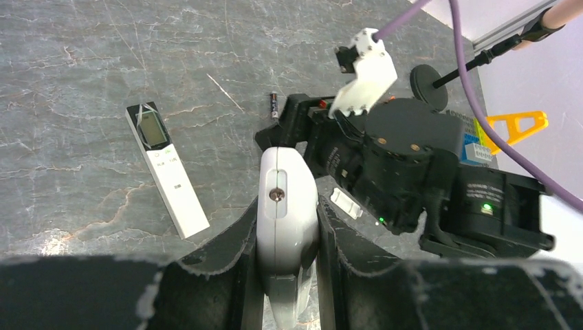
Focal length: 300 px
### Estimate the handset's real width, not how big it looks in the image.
about 3.1 cm

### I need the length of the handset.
about 14.9 cm

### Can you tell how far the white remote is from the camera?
about 9.6 cm

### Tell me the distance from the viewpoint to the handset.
about 31.1 cm

